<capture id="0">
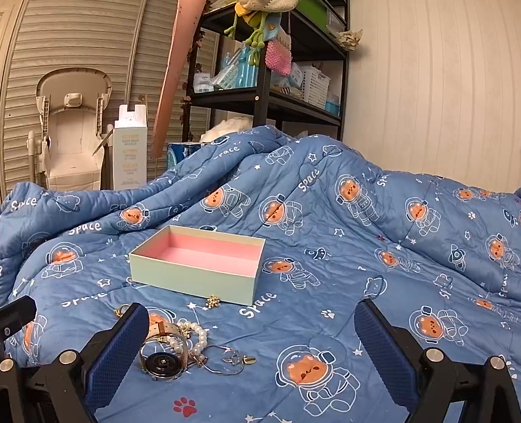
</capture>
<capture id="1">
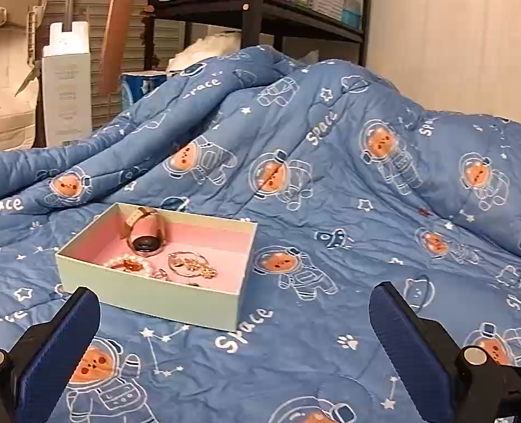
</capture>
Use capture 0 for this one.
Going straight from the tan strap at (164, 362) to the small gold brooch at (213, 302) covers 131 mm.
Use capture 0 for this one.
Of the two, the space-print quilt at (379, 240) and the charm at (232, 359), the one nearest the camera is the charm.
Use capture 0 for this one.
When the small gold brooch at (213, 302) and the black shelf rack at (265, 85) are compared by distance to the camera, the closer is the small gold brooch.
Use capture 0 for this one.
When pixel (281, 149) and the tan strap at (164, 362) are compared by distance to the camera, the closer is the tan strap at (164, 362).
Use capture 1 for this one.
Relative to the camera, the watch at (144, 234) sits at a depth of 451 mm.
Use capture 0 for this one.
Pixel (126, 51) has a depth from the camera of 1306 mm.
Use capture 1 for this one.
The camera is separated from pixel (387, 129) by 536 mm.
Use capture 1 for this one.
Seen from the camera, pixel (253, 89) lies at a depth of 620 mm.
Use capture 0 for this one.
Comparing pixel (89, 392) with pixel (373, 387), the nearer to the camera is pixel (89, 392).
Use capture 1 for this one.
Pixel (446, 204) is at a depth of 518 mm.
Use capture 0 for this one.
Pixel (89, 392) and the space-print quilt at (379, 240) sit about 634 mm from each other.
